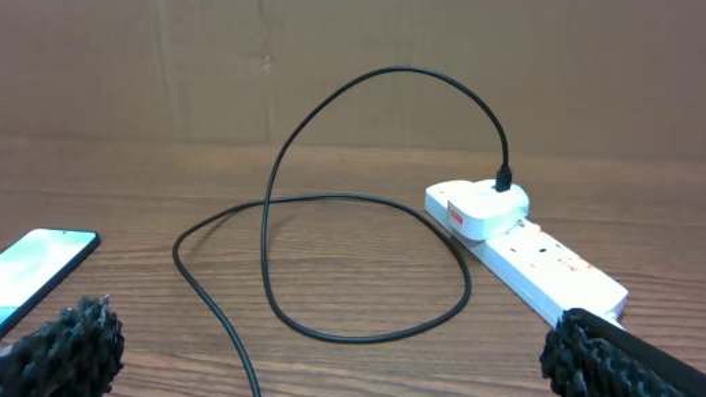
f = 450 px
- lateral gap to the white adapter seen at (485, 206): 4.8 inches to the right
